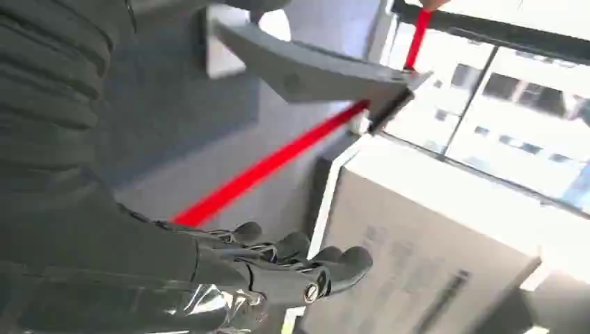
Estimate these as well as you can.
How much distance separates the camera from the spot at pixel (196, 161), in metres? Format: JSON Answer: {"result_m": 1.83}
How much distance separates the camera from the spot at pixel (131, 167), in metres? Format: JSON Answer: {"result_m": 1.48}
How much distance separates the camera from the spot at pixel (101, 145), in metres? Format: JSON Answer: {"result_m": 1.31}
